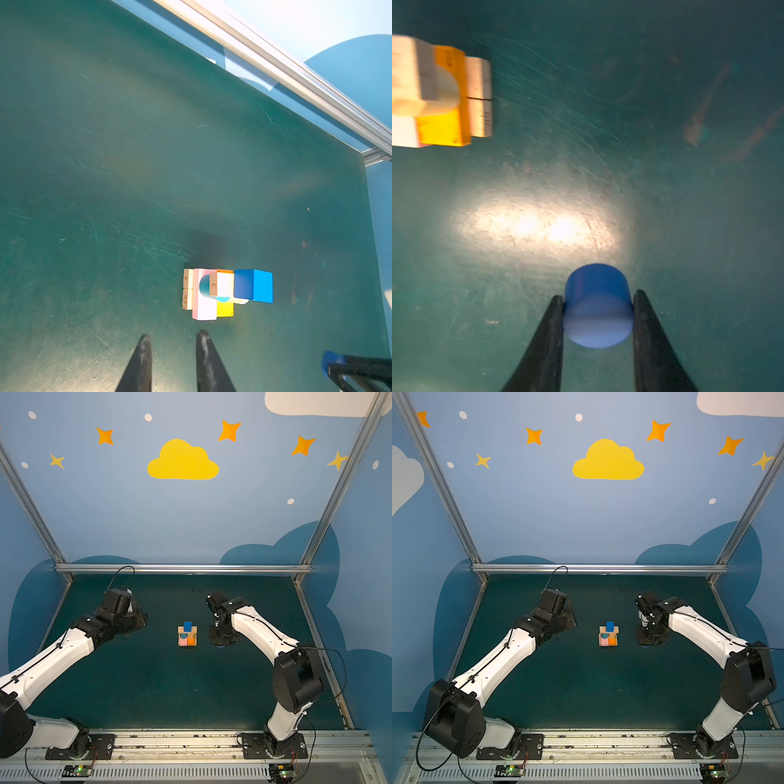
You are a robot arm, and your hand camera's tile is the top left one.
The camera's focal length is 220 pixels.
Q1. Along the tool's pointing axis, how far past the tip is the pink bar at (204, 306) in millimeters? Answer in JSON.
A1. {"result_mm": 138}

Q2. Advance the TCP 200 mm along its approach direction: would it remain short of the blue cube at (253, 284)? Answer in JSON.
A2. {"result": false}

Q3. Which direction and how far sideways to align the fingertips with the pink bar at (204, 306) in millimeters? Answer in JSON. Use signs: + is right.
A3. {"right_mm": 42}

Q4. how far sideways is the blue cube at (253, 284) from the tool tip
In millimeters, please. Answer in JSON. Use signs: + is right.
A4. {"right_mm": 86}

